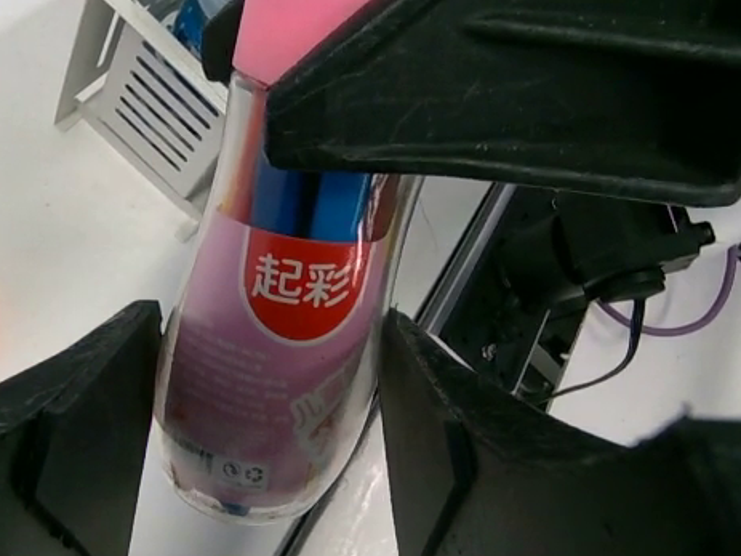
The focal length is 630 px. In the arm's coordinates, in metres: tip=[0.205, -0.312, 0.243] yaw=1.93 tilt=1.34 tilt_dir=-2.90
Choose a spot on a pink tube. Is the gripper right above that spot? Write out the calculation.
Pink tube: at (280, 345)
Where the gripper would land: (267, 322)
Error right in the image ≈ -0.009 m (as if seen from straight overhead; perspective puts the point's pixel right of the landing spot)
Error up in the image ≈ -0.014 m
Image right, in the arm's axes = (cos(yaw), sin(yaw)) = (cos(1.93), sin(1.93)) = (-0.352, 0.936)
Image up, in the arm's axes = (-sin(yaw), cos(yaw)) = (-0.936, -0.352)
Move = error right · image right + error up · image up = -0.009 · (-0.352, 0.936) + (-0.014) · (-0.936, -0.352) = (0.016, -0.003) m
New position = tip + move = (0.205, -0.312) + (0.016, -0.003) = (0.221, -0.315) m
Length of the move = √(0.016² + (-0.003)²) = 0.016 m
Lined up (within 0.02 m)? 0.016 < 0.02, so yes
